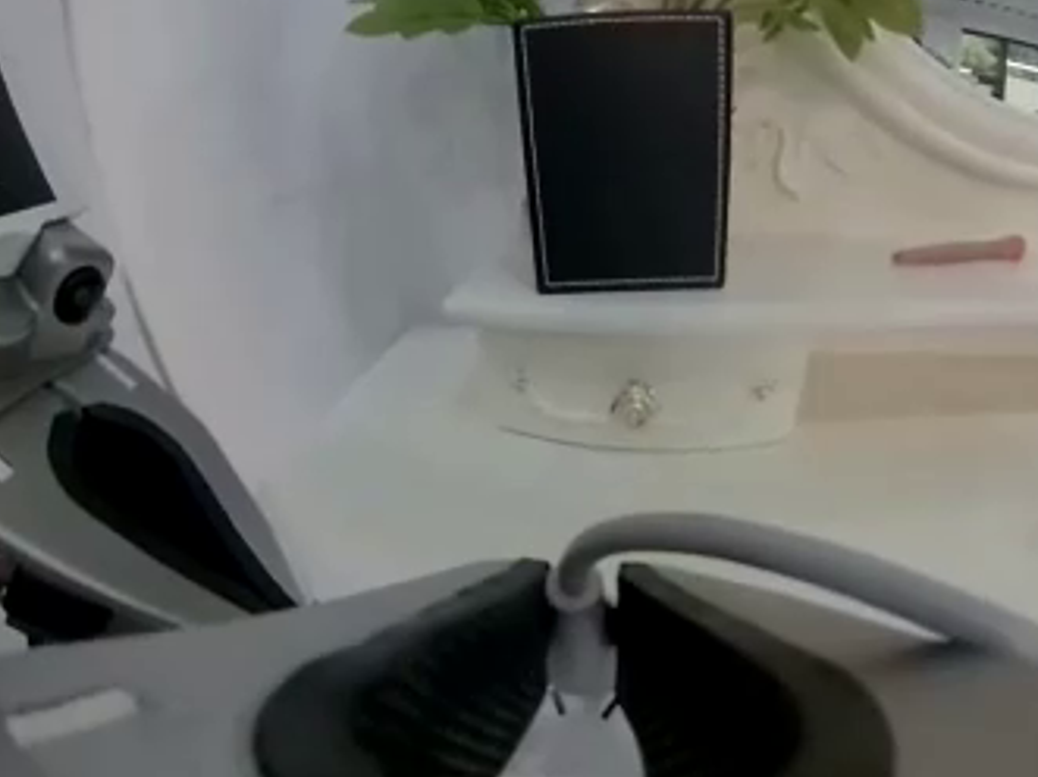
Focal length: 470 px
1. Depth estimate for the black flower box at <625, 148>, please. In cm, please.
19 cm
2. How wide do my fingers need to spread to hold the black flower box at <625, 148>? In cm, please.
9 cm
